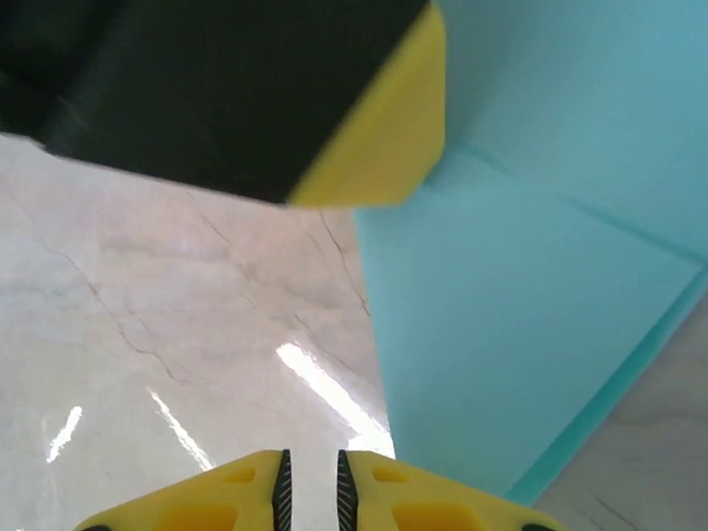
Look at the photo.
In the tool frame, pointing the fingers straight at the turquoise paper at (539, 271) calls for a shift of 4.6 cm right and 3.2 cm up.
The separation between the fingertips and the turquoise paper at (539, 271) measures 6.1 cm.
